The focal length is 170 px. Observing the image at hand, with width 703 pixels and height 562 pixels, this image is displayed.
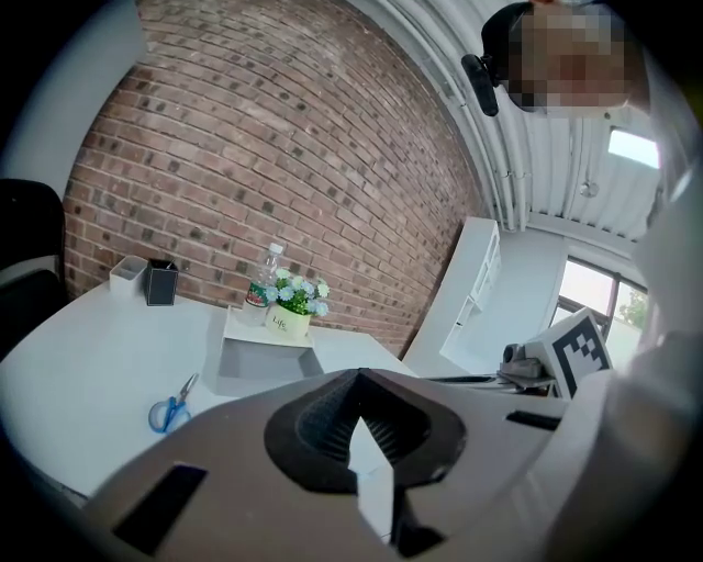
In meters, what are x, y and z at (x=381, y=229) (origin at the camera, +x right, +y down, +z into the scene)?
(0.141, -0.283, 0.842)

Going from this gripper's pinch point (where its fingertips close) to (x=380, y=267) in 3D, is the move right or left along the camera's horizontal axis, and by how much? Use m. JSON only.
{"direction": "right", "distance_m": 0.137}

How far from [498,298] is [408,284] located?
1486 millimetres

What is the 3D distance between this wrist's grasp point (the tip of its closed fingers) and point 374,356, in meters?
0.671

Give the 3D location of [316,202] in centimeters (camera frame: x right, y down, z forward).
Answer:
(-15.2, -32.6, 61.5)

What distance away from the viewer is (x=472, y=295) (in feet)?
3.740

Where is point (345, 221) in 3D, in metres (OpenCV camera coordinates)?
(-0.042, -0.281, 0.714)

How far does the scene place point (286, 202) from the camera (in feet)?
1.812

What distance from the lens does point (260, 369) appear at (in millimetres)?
346

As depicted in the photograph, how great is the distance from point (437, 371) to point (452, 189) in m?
1.425

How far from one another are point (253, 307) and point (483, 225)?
160.4 cm

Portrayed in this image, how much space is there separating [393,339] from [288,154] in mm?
1310

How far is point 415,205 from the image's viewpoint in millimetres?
928

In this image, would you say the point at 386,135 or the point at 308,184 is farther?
the point at 386,135

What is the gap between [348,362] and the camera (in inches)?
22.81

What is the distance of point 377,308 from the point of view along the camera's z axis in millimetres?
1017

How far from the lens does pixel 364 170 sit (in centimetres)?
67.6

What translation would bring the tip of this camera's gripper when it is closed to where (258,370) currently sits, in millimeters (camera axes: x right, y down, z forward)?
(-241, 158, 231)

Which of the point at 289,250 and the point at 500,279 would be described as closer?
the point at 289,250

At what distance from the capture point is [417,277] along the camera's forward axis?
3.826 feet

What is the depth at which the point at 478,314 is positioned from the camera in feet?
5.753

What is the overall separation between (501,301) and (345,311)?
196.5 cm

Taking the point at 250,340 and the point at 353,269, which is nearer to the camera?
the point at 250,340

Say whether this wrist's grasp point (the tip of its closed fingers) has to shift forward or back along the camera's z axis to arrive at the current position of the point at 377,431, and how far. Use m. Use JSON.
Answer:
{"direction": "back", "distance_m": 0.028}

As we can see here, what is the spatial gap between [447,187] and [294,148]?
1.116 meters

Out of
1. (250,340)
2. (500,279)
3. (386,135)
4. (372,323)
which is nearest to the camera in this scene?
(250,340)

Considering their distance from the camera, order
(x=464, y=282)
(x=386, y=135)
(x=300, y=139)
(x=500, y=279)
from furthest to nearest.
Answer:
(x=500, y=279), (x=464, y=282), (x=386, y=135), (x=300, y=139)
